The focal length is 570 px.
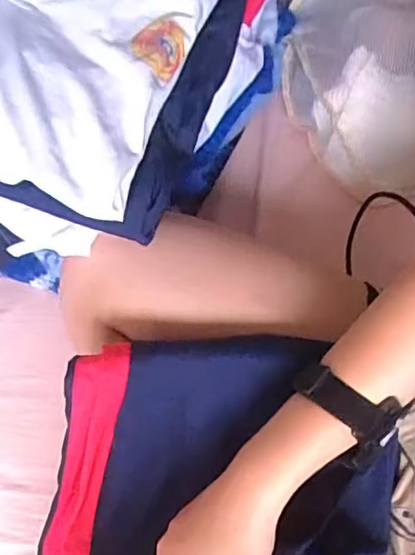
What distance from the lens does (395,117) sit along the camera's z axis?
1.979 ft

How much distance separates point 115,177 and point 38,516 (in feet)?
1.030

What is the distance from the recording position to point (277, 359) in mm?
415

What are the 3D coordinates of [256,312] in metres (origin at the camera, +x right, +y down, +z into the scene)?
(0.039, 0.030, 0.455)

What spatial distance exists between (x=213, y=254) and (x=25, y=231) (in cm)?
16.4

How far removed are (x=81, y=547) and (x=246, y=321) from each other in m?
0.223

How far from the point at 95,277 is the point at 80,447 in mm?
137

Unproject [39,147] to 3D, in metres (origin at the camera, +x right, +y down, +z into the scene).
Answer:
(-0.119, -0.088, 0.430)

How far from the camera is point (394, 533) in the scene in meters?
0.400

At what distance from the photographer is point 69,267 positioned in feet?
1.595

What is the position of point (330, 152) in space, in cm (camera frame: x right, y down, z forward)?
(12.5, -12.1, 61.4)

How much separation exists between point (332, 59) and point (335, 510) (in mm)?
434

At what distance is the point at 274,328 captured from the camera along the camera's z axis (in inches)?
17.78

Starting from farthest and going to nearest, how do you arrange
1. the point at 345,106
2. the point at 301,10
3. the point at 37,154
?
the point at 301,10, the point at 345,106, the point at 37,154

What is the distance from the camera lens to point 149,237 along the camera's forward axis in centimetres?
46.5

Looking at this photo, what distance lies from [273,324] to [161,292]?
0.092 m

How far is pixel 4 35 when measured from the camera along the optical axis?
45.8 cm

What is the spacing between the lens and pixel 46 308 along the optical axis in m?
0.599

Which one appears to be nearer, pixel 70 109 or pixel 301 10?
pixel 70 109

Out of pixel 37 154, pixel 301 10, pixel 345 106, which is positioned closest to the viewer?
pixel 37 154

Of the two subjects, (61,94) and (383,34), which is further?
(383,34)

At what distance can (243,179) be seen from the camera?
66.1cm

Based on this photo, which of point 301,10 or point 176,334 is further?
point 301,10
